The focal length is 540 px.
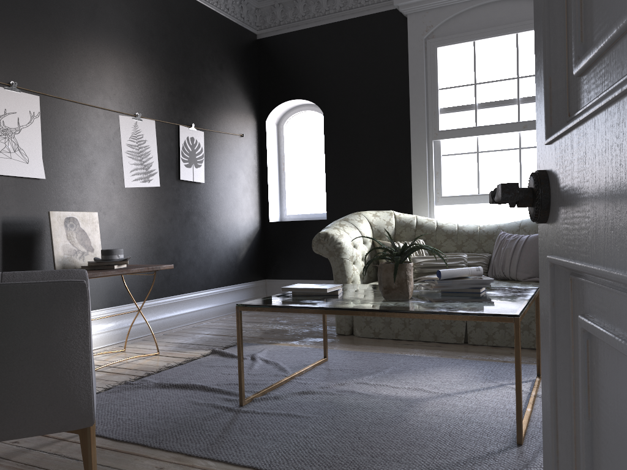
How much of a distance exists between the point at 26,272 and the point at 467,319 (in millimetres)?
2046

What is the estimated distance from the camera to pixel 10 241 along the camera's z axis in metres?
4.00

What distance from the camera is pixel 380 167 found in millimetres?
6382

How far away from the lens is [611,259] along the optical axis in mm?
519

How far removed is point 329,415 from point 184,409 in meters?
0.80

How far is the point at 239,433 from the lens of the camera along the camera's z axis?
2556 millimetres

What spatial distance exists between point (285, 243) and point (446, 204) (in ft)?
6.99

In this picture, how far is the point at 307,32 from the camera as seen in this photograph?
674 centimetres

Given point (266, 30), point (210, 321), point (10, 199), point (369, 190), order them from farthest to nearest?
1. point (266, 30)
2. point (369, 190)
3. point (210, 321)
4. point (10, 199)

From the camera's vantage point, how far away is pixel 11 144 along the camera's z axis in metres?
4.02

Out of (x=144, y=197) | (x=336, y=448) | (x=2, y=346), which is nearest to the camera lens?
(x=2, y=346)

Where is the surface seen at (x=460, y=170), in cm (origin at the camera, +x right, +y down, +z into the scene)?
(161, -83, 594)

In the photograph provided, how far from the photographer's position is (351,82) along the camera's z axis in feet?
21.3

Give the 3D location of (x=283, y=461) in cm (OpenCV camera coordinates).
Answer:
(-12, 89, 223)

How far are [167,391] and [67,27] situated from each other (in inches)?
124

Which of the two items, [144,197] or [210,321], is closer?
[144,197]

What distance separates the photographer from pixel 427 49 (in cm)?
597

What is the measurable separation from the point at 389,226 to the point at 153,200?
2.35 m

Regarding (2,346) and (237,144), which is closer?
(2,346)

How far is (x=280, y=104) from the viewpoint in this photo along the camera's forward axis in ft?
22.8

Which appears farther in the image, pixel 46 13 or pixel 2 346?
pixel 46 13

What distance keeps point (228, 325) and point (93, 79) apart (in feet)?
8.64

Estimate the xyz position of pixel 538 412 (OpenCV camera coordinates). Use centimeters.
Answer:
(112, 83, 270)
